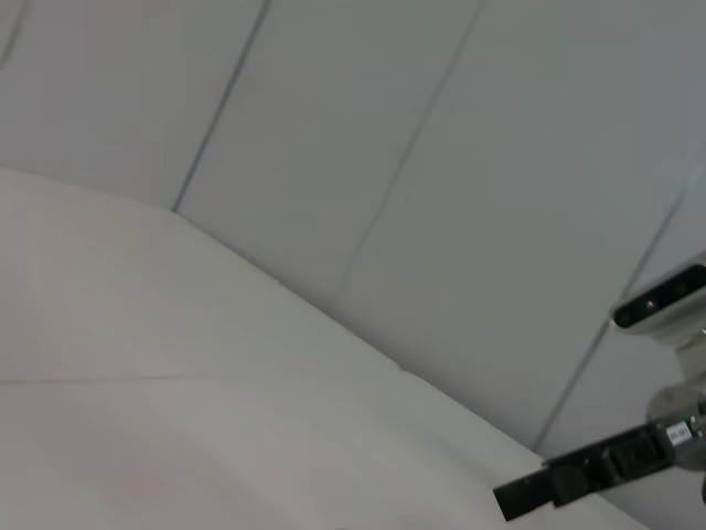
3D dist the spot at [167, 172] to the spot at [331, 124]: 329 millimetres
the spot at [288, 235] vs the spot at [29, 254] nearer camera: The spot at [29, 254]
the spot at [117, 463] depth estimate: 439 millimetres
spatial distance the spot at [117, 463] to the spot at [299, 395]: 276 millimetres
